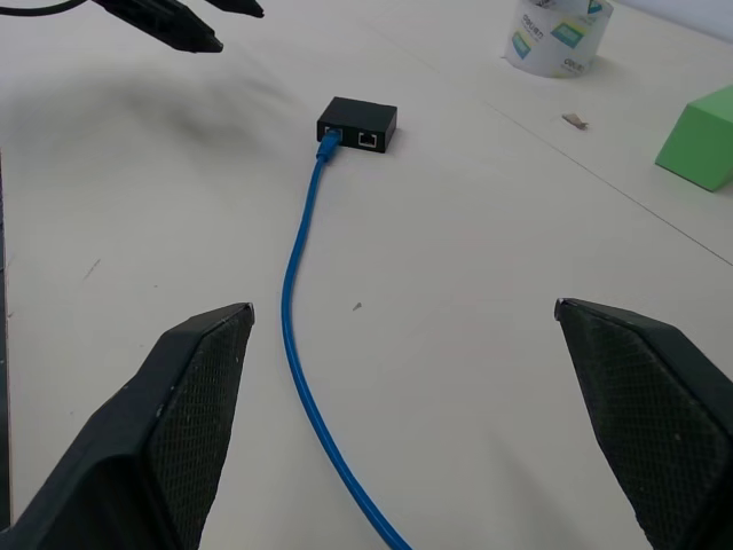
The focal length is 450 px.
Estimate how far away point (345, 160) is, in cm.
31.6
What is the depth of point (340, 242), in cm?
25.8
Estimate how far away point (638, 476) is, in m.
0.07
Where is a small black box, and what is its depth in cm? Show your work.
Location: (368, 125)
Edge pixels: (319, 118), (394, 130)
Apparent size = sqrt((394 - 319)^2 + (130 - 118)^2) = 76 px
Real size: about 5.5 cm
Depth = focal length * real size / apparent size = 450 * 5.5 / 76 = 32.6 cm
